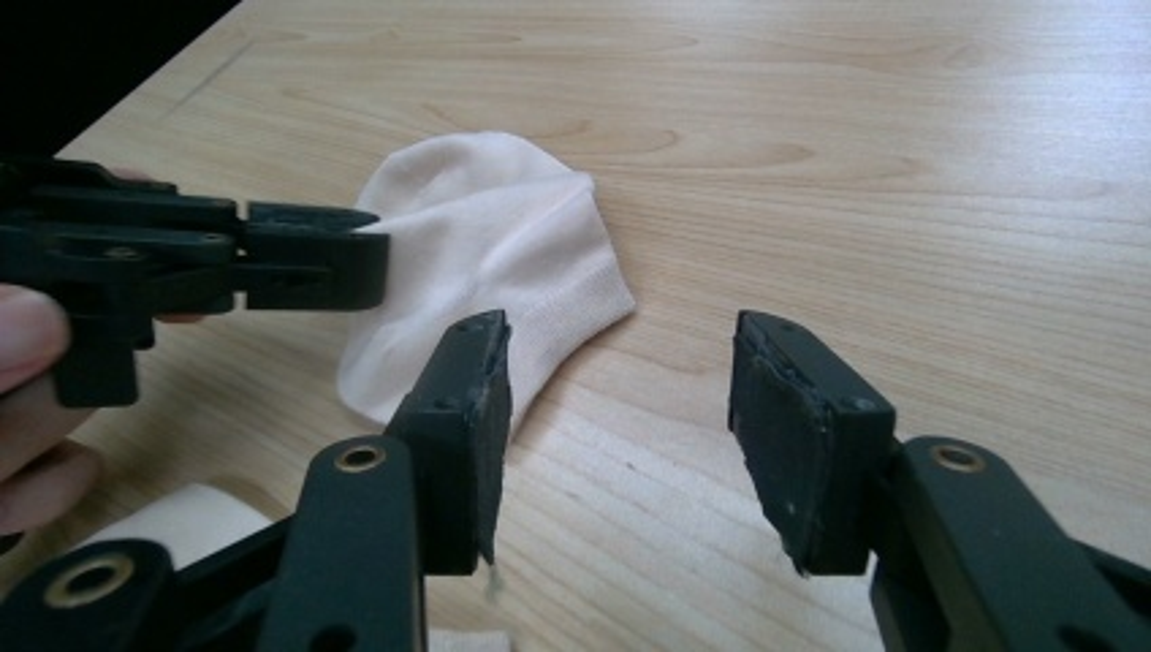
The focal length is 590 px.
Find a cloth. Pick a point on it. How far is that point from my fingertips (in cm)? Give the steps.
Where the fingertips would meet: at (621, 359), depth ~ 11.2 cm
Cloth: at (484, 210), depth ~ 20.1 cm
Ahead = object depth - fingertip depth = 20.1 - 11.2 = 8.9 cm
Right of the fingertips ~ -3.9 cm
Down from the fingertips ~ -4.5 cm
Total distance = sqrt(ahead**2 + right**2 + down**2) = sqrt(8.9**2 + (-3.9)**2 + (-4.5)**2) = 10.7 cm
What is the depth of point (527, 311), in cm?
18.6
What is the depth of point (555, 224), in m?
0.190
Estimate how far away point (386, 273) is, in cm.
19.4
